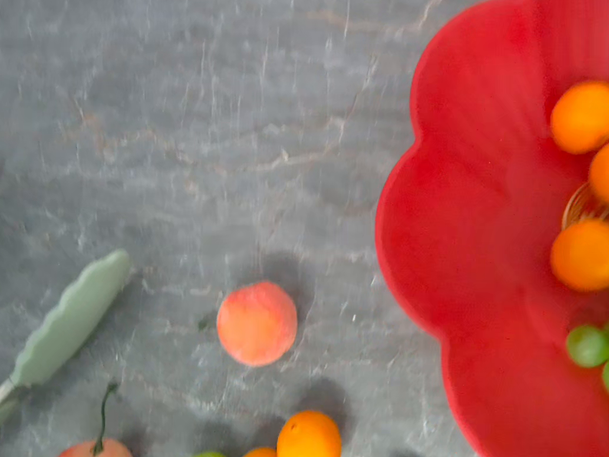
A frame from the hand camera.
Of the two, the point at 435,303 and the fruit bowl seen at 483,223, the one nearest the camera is the point at 435,303.
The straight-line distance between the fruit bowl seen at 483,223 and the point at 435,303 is 6 centimetres.
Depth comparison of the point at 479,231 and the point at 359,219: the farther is the point at 359,219.
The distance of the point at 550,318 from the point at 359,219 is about 12 centimetres.
